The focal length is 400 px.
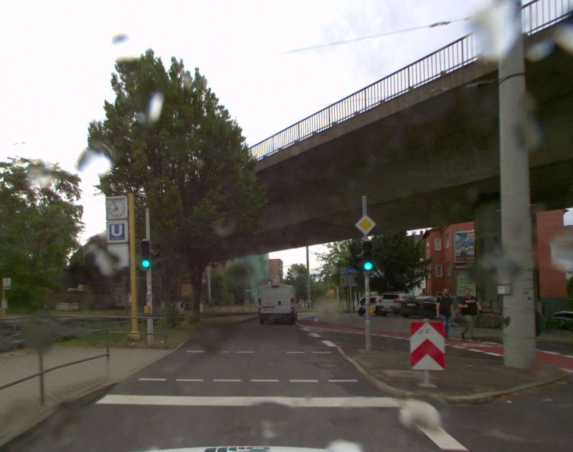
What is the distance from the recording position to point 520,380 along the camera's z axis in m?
7.60

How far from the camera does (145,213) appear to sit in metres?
13.7

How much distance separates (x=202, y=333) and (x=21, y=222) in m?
30.1

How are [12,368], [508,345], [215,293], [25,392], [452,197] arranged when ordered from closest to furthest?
[25,392] < [12,368] < [508,345] < [452,197] < [215,293]

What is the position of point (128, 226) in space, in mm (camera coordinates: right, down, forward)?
(-5227, -1, 12866)

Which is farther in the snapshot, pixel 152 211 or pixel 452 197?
pixel 452 197

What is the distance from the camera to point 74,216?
4189 centimetres

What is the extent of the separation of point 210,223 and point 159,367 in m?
8.36

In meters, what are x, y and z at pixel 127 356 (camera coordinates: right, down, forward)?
(-3.95, 3.16, 9.24)

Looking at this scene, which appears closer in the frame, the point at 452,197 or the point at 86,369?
the point at 86,369

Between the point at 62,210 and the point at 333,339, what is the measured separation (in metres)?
34.4

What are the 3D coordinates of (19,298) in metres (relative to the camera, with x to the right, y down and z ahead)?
(-28.28, 7.34, 38.79)

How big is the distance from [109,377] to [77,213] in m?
42.9

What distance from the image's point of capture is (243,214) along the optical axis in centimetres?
1967

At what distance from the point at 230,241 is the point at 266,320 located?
5459 millimetres

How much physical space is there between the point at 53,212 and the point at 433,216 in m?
33.0

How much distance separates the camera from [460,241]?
1589 inches

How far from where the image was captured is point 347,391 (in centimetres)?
655

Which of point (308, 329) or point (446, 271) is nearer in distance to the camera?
point (308, 329)

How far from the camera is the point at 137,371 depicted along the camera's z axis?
7.60 metres

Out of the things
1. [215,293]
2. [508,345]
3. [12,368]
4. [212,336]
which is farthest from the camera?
[215,293]

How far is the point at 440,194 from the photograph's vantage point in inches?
874

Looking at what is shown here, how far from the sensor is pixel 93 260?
64554 millimetres
